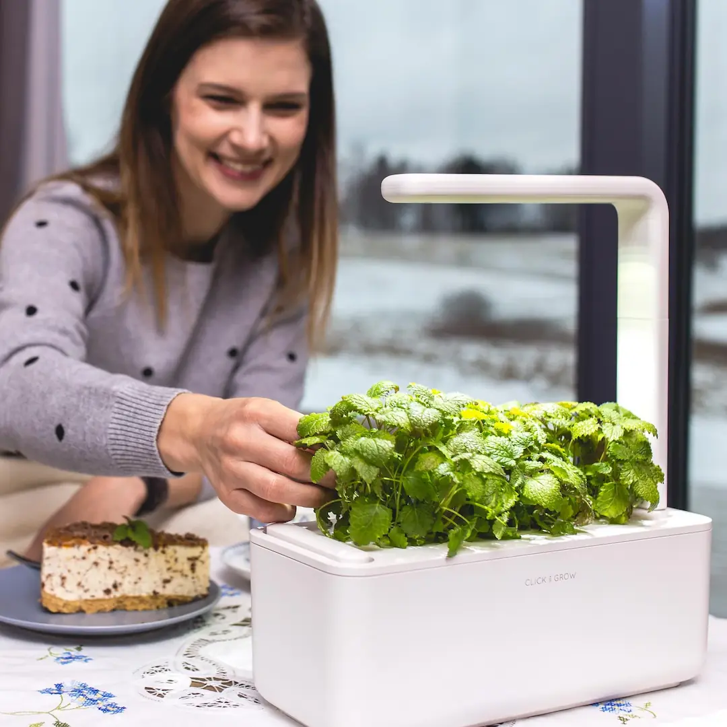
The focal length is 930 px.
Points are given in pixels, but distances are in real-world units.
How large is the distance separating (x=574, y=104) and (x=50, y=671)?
1916mm

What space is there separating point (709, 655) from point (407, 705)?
40cm

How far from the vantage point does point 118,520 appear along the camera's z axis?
135 centimetres

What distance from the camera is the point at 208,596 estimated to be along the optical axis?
107 cm

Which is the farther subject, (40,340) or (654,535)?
(40,340)

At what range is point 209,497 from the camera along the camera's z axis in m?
1.62

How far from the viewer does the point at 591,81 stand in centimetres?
167

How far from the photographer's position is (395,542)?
74 cm

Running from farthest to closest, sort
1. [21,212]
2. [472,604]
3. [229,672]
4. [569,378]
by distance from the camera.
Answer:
[569,378] → [21,212] → [229,672] → [472,604]

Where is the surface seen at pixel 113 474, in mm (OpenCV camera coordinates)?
(-300, 133, 1113)

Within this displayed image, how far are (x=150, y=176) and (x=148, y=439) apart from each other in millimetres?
711

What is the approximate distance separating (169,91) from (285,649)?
1.09 metres

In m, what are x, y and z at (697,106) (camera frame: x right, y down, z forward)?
(0.60, -0.46, 1.65)

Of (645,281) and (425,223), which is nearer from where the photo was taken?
(645,281)

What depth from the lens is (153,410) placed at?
1041mm

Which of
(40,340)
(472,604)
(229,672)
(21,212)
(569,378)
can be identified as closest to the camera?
(472,604)

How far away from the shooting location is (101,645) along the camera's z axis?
0.96 metres

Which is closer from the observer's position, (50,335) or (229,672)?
(229,672)

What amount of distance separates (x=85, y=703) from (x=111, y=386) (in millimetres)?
396

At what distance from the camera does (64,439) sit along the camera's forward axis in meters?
1.11

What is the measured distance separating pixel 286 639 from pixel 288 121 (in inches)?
38.8

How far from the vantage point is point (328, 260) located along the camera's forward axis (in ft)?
5.71

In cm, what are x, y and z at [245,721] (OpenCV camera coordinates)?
(-10, 30, 77)
